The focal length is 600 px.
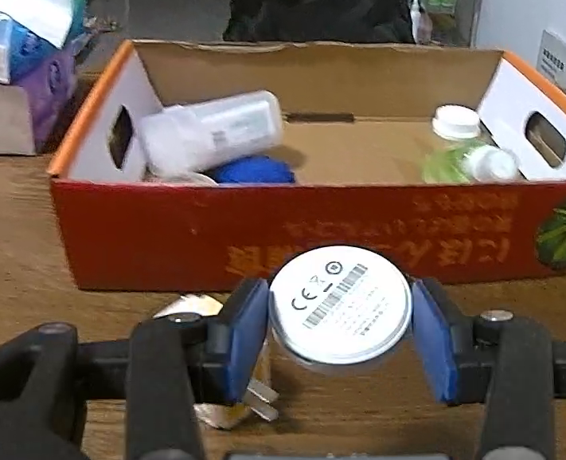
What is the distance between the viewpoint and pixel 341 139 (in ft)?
1.568

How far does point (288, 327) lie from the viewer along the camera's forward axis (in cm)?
13.8

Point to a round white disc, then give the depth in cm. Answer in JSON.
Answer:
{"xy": [340, 316], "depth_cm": 13.9}

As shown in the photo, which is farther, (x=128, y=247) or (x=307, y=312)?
(x=128, y=247)

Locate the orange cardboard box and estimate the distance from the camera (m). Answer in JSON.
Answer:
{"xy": [345, 211], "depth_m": 0.291}

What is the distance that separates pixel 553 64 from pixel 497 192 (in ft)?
4.109

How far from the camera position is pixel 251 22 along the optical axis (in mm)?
1431

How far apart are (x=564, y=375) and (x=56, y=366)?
0.086 metres

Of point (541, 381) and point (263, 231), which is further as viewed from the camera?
point (263, 231)

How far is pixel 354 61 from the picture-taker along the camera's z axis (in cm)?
47.7

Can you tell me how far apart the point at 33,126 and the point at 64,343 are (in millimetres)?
378

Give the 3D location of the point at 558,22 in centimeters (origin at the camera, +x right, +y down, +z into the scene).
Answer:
(69.9, -51.5, 133.3)

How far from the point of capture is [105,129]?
36.0cm

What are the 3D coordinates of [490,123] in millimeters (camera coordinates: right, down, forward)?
(178, -89, 485)

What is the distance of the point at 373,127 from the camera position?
49.4cm

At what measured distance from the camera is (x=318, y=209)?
0.289 m

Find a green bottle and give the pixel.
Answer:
[466,164]

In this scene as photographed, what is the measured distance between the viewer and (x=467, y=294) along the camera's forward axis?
0.322 m

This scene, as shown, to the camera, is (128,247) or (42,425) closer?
(42,425)

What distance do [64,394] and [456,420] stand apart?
20.9 cm
